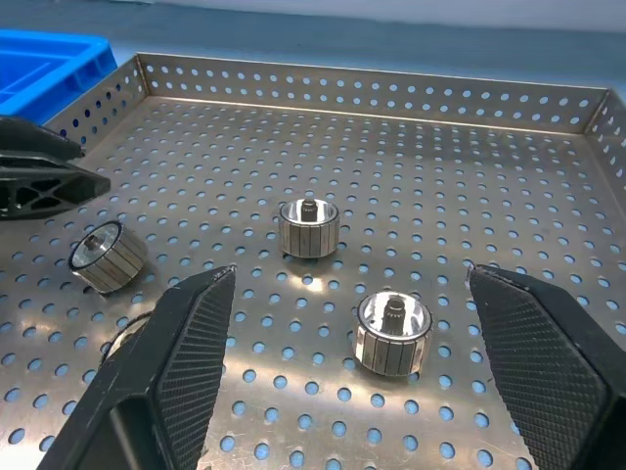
Relative to the camera, pixel (355, 107) sits at a depth of 0.37 m.
Depth comparison of pixel (431, 23) and pixel (382, 423): the farther is pixel (431, 23).
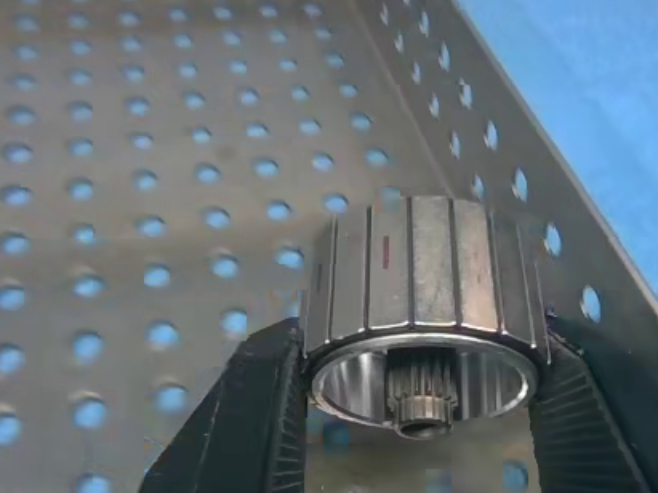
Relative to the camera, pixel (74, 80) sits at a depth of 0.18 m.
Depth comparison of pixel (538, 372) and pixel (202, 300): the farther is pixel (202, 300).
